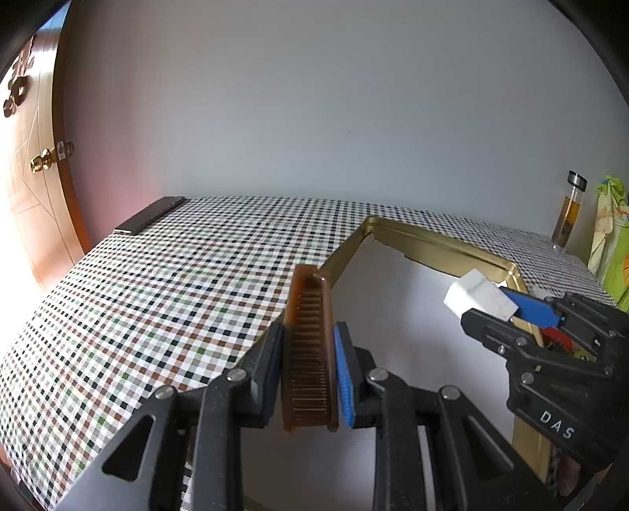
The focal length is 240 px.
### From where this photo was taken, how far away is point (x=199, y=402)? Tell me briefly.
7 centimeters from the camera.

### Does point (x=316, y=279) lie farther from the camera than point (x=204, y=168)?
No

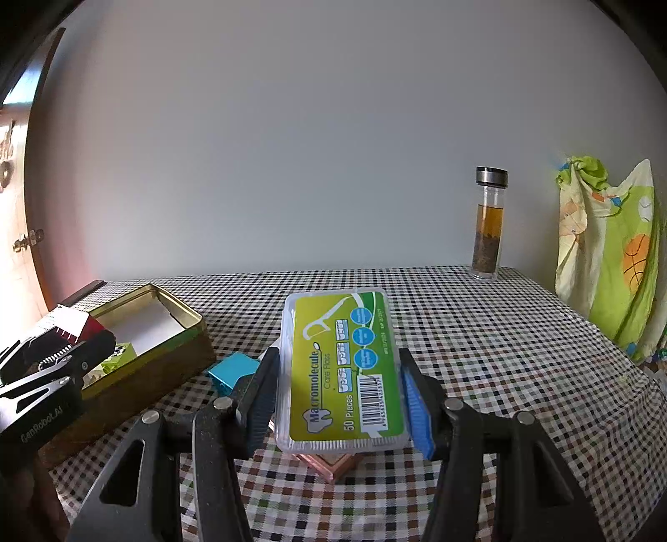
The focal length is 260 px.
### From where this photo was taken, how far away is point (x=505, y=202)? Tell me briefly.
43 centimeters from the camera.

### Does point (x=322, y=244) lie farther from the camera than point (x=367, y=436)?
Yes

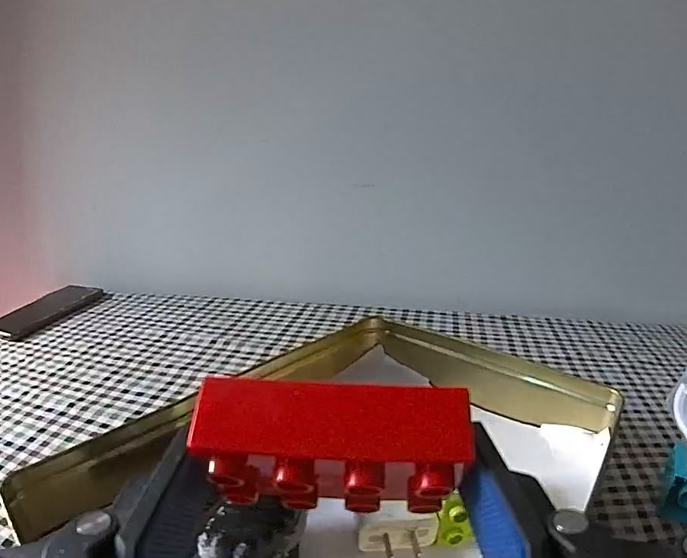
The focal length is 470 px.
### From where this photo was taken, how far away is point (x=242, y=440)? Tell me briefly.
9 centimeters from the camera.

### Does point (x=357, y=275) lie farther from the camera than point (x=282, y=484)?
Yes

